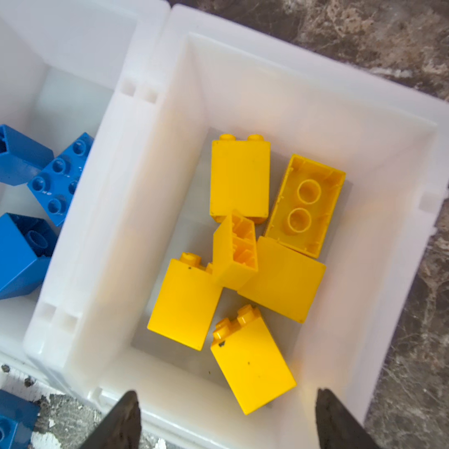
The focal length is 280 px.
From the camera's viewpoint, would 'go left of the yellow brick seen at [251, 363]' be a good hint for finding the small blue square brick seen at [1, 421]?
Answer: yes
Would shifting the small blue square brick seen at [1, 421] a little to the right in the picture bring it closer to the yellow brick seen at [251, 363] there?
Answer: yes
